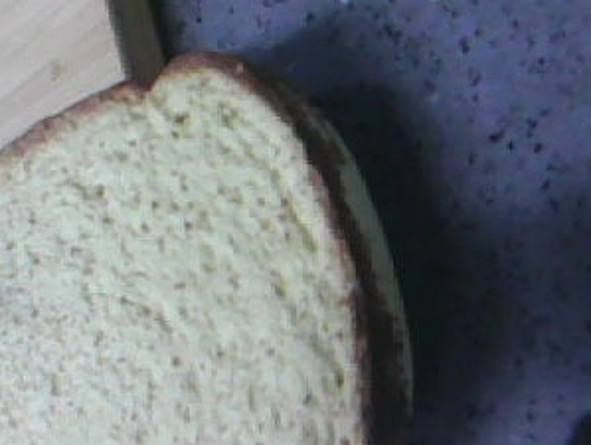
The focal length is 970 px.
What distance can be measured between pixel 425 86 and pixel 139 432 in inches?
3.66

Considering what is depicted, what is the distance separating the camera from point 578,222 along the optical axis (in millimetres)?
182

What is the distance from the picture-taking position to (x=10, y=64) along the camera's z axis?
0.257 metres

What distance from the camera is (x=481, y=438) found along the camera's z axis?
193mm

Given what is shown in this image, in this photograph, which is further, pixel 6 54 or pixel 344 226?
pixel 6 54

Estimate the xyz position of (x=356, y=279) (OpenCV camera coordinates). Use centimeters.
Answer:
(1.1, 1.0, 17.5)

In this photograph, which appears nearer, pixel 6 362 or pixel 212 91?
pixel 212 91

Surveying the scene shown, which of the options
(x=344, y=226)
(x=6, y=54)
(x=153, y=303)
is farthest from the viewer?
(x=6, y=54)

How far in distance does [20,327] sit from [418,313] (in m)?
0.093

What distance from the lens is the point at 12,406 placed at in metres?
0.227

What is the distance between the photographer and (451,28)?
19.8 centimetres

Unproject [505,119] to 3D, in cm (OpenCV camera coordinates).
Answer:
(4.0, -1.9, 19.1)

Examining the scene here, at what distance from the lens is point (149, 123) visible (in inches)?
7.94

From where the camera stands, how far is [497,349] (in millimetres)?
191

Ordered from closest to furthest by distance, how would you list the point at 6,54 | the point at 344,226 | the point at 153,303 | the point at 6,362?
the point at 344,226 < the point at 153,303 < the point at 6,362 < the point at 6,54

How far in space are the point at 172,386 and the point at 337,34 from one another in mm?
84

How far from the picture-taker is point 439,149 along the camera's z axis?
19.9 centimetres

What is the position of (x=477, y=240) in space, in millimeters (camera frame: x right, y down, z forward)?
(35, 4, 194)

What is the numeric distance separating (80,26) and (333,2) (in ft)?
0.215

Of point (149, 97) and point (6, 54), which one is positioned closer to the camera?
point (149, 97)

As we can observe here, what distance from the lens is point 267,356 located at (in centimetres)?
18.4

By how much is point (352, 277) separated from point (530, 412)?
0.145 ft

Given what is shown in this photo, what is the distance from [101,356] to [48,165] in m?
0.046
